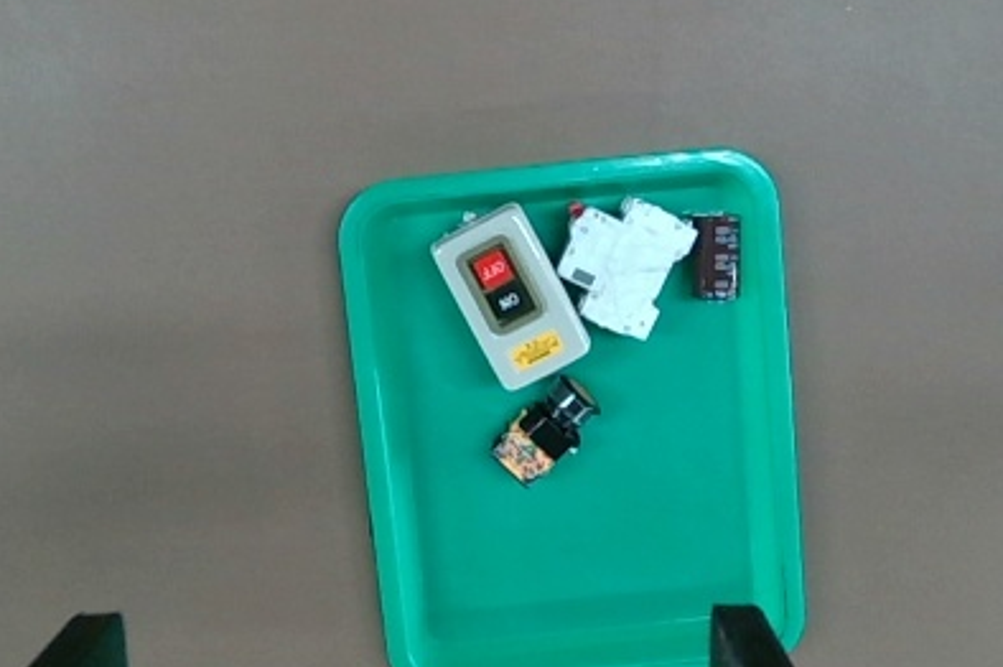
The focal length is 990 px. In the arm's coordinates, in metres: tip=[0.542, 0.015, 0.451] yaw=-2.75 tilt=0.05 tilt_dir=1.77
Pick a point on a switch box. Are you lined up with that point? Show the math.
Switch box: at (500, 304)
Where the gripper would land: (475, 268)
Error right in the picture ≈ 0.014 m
Error up in the picture ≈ -0.021 m
Picture right, in the arm's axes = (cos(yaw), sin(yaw)) = (cos(-2.75), sin(-2.75)) = (-0.924, -0.382)
Picture up, in the arm's axes = (-sin(yaw), cos(yaw)) = (0.382, -0.924)
Move = error right · picture right + error up · picture up = 0.014 · (-0.924, -0.382) + (-0.021) · (0.382, -0.924) = (-0.021, 0.014) m
Target = tip + move = (0.542, 0.015) + (-0.021, 0.014) = (0.521, 0.029) m
Length of the move = √((-0.021)² + 0.014²) = 0.025 m
Lined up (within 0.02 m)? 0.025 ≥ 0.02, so no
